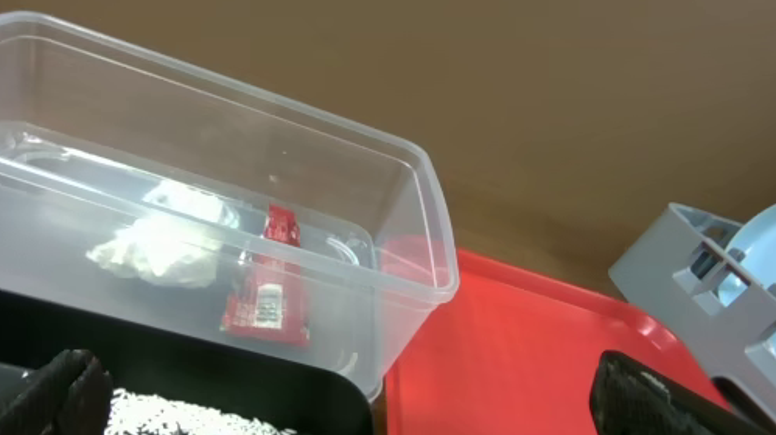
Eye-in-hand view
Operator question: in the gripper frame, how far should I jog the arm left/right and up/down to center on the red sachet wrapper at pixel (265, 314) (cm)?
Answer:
4.4 centimeters left, then 9.6 centimeters down
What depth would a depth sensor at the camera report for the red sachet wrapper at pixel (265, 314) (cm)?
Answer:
26.1 centimeters
